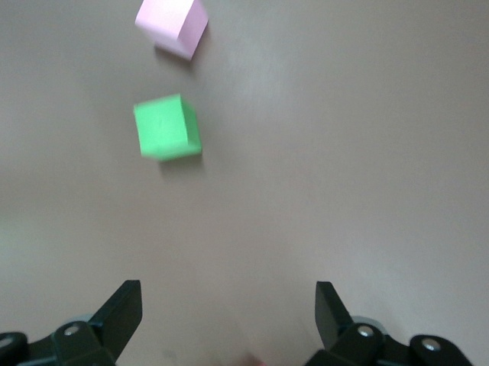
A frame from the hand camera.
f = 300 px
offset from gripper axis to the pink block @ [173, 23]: 80 millimeters to the left; 245 millimeters up.
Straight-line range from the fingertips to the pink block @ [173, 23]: 339 millimeters.
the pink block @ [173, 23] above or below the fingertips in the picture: Above.
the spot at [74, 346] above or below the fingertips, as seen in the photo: Below.
